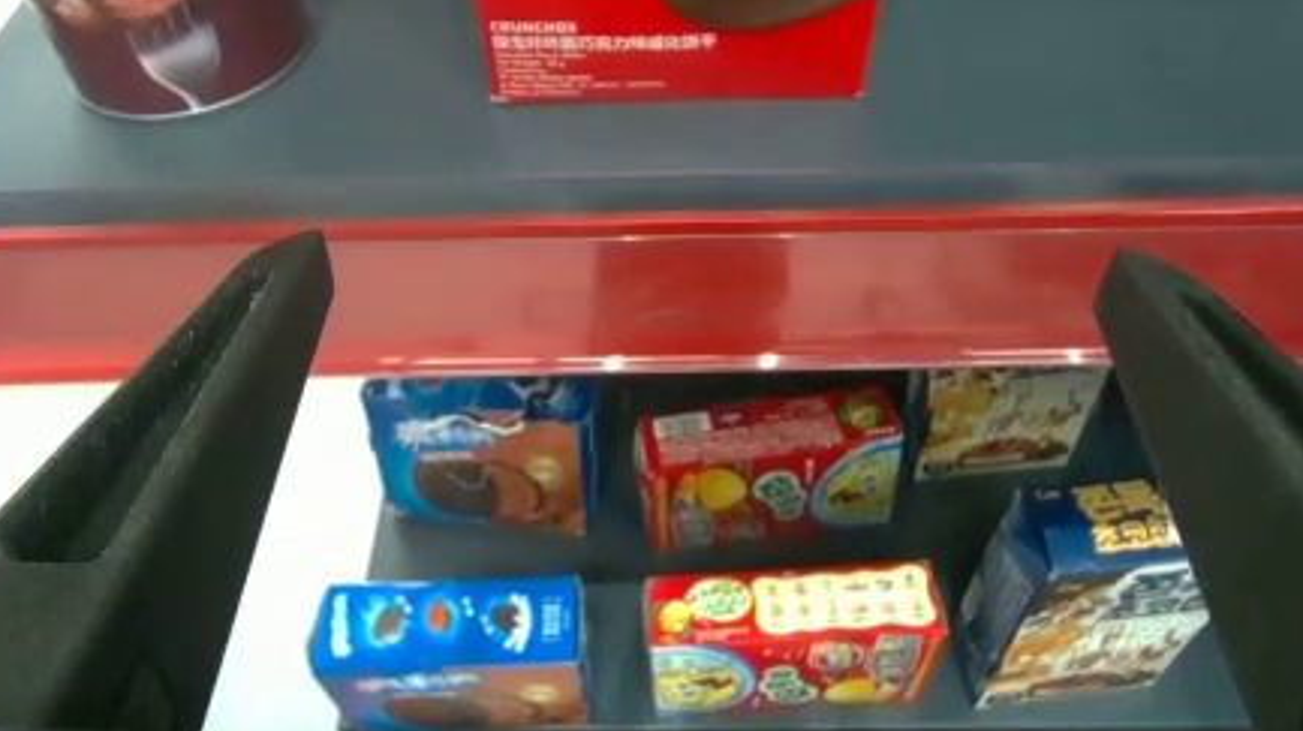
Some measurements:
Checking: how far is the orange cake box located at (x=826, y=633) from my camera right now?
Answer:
Roughly 19.5in.
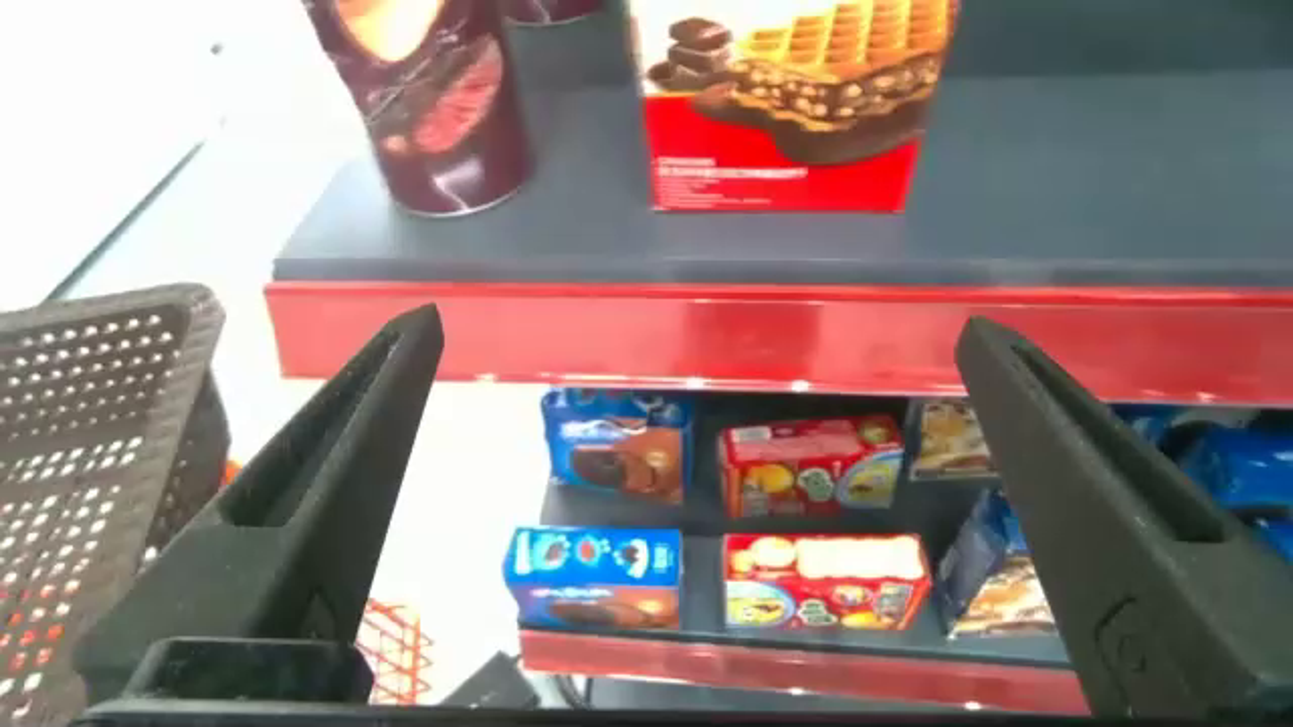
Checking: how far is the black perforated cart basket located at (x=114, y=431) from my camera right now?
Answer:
Roughly 14.3in.
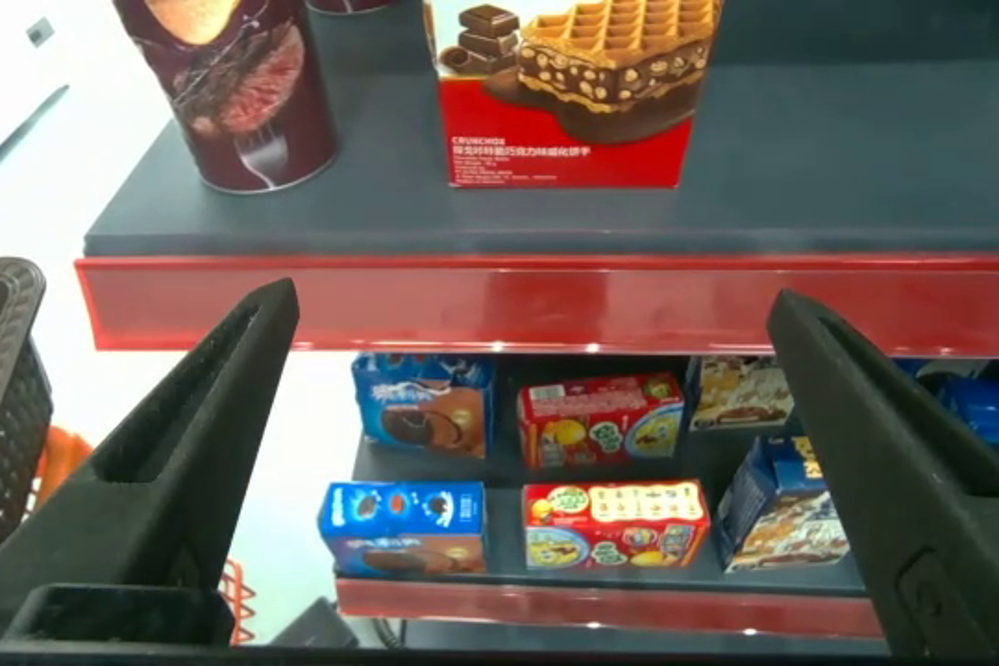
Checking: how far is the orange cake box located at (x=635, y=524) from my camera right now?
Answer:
Roughly 19.5in.
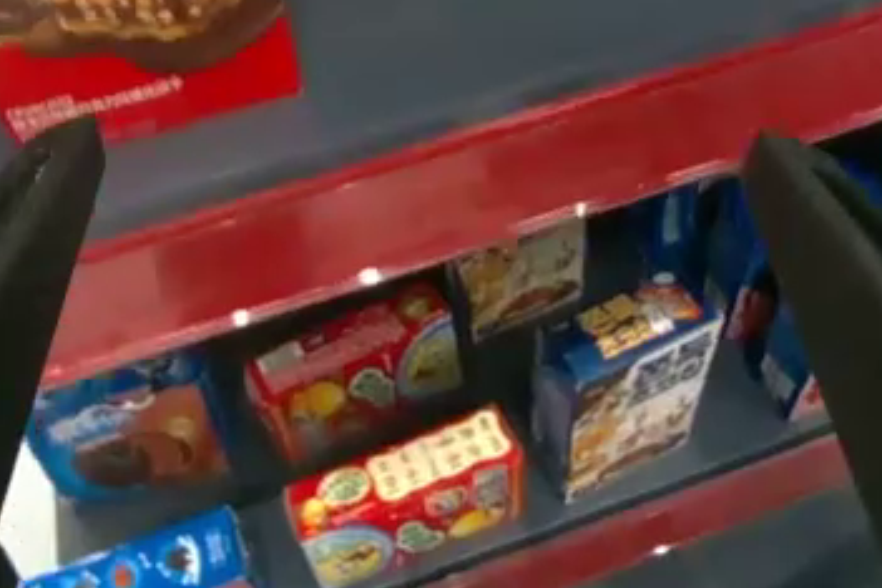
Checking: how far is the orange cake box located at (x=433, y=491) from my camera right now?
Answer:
Roughly 20.4in.
